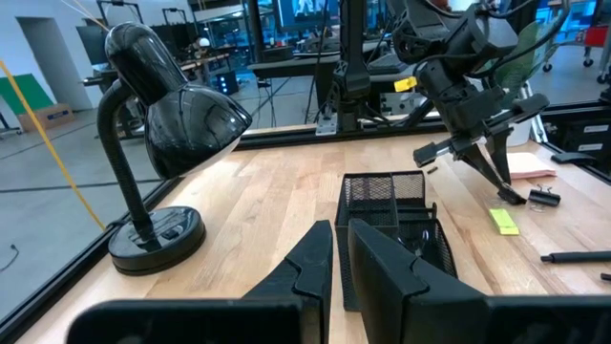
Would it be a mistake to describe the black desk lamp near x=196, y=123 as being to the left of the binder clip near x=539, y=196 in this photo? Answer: No
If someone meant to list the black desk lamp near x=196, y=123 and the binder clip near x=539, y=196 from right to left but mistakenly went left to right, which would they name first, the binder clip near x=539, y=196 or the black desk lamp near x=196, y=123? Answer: The black desk lamp
